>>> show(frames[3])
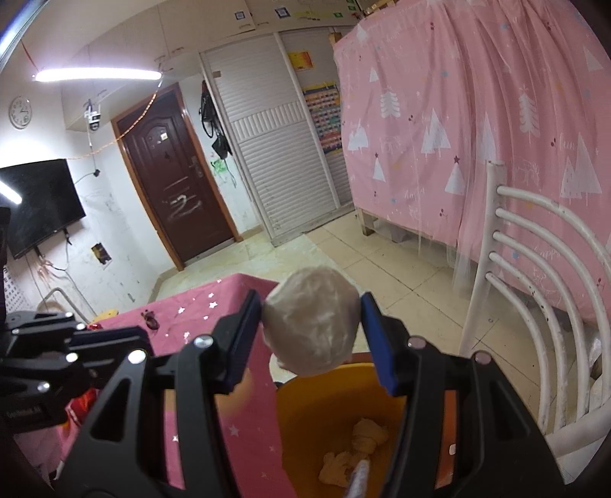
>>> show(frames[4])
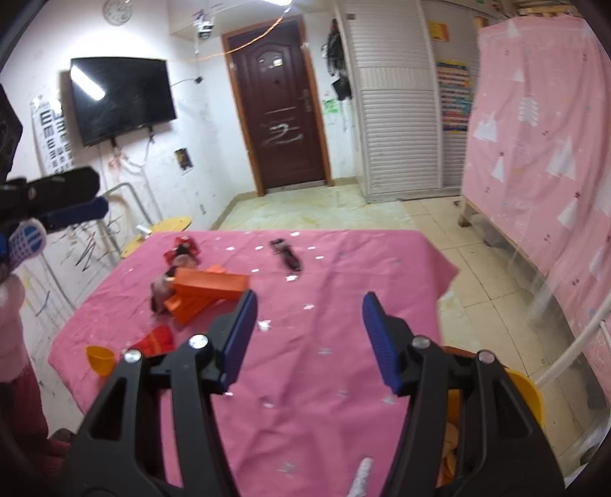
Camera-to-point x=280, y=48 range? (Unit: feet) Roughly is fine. 6 ft
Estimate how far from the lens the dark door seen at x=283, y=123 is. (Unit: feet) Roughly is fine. 8 ft
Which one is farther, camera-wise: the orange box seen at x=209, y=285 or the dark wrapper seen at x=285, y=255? the dark wrapper
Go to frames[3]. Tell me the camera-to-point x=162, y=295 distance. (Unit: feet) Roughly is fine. 7 ft
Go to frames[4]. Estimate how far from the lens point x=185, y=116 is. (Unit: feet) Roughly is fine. 6 ft
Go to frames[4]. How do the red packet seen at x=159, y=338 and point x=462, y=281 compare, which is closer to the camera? the red packet seen at x=159, y=338
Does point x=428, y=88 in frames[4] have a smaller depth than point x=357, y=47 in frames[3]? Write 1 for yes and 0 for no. 0
